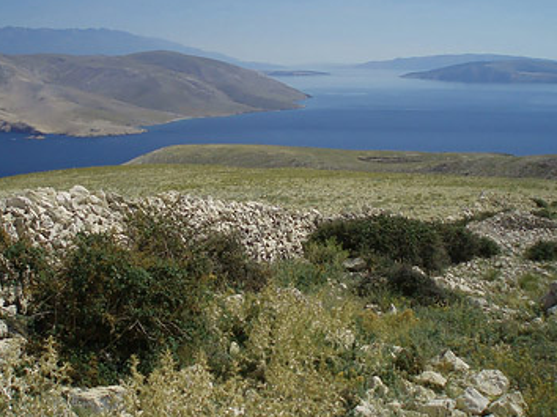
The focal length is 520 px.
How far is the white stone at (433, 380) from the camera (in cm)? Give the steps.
Edges: (416, 376), (445, 386)
Actual size ≈ 35.8 cm
Apparent size = √((445 - 416)² + (386 - 376)²) = 31 px
Distance from the camera = focal length · actual size / apparent size = 520 · 35.8 / 31 = 600.5 cm
